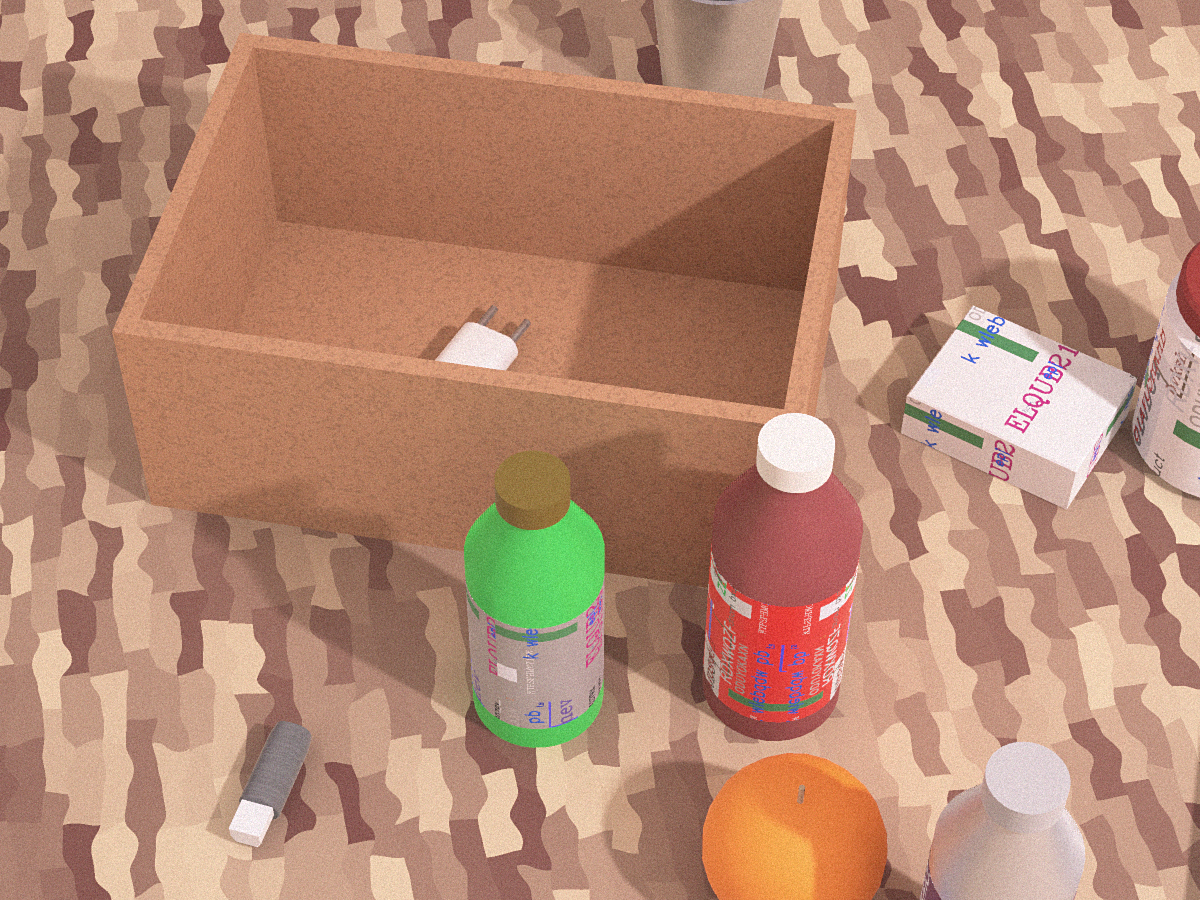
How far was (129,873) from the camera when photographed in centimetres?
98.8

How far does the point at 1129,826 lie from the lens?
100.5 cm

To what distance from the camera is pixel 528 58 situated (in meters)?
1.317

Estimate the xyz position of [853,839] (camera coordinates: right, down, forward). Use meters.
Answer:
(0.099, 0.153, 0.929)

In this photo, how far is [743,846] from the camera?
3.050 feet

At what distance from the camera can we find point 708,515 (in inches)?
41.08

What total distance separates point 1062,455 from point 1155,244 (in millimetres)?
184

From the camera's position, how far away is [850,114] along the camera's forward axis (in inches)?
43.77

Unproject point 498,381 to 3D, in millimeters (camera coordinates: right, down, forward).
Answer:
(-43, -29, 1004)

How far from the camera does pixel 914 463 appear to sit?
1.132 meters

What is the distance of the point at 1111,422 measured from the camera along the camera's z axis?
3.671ft

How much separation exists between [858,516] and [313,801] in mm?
263

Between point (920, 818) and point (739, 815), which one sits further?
point (920, 818)

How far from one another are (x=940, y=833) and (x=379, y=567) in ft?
1.072

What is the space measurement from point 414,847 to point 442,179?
1.170 feet

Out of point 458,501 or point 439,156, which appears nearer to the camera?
point 458,501

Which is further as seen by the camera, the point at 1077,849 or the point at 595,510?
the point at 595,510
